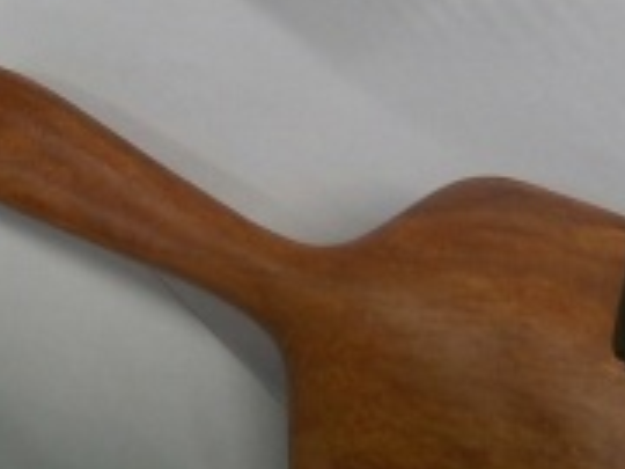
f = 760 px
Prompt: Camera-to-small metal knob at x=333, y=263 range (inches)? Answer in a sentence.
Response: I can't find the small metal knob in this picture.

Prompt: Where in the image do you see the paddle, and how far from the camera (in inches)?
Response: x=411, y=342, 6 inches

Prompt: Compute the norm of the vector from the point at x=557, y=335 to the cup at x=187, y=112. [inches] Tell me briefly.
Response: This photo doesn't show any cup.

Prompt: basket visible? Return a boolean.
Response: False

